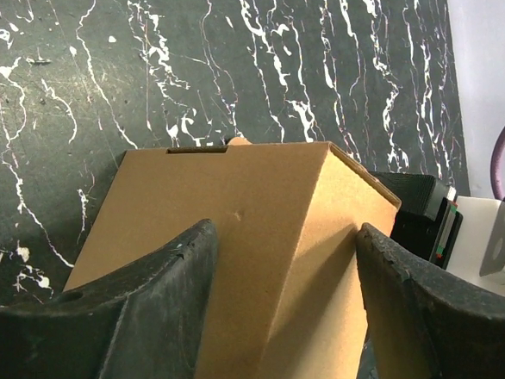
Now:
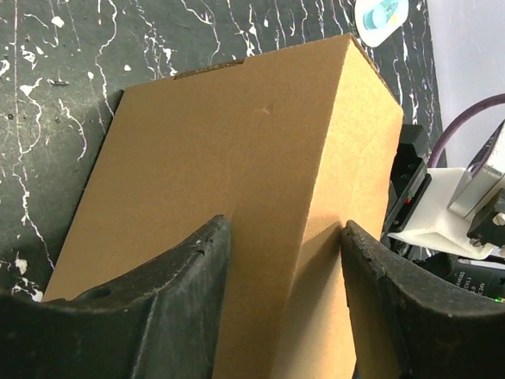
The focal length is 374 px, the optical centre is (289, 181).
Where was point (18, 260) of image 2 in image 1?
[19, 248]
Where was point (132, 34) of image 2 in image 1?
[113, 1]
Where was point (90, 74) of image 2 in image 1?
[72, 49]
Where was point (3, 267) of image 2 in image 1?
[5, 256]
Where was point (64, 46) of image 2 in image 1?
[40, 21]
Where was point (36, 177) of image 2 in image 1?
[27, 163]
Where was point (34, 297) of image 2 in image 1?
[40, 283]
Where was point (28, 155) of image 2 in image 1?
[15, 141]
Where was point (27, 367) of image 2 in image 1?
on the gripper
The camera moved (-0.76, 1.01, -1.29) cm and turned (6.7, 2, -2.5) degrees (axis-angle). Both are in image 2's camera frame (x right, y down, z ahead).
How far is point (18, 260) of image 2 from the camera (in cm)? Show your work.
Same point in image 1: (19, 248)
Lens distortion: small
Without the rotation = (19, 248) rotated by (-6.7, -2, 2.5) degrees = (-13, 284)
Shift in x = -13 − 18 = -31 px
Pixels from centre = -13 − 289 = -302 px
Depth = (focal length × move right − pixels from centre × move ahead) / shift = (374 × (-0.76) − (-302) × (-1.29)) / (-31) = (-284.24 − 389.58) / (-31) = -673.82 / (-31) = 21.7 cm
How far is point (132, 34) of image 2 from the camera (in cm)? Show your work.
Same point in image 1: (113, 1)
Lens distortion: small
Without the rotation = (113, 1) rotated by (-6.7, -2, 2.5) degrees = (113, 42)
Shift in x = 113 − 132 = -19 px
Pixels from centre = 113 − 289 = -176 px
Depth = (focal length × move right − pixels from centre × move ahead) / shift = (374 × (-0.76) − (-176) × (-1.29)) / (-19) = (-284.24 − 227.04) / (-19) = -511.28 / (-19) = 26.9 cm
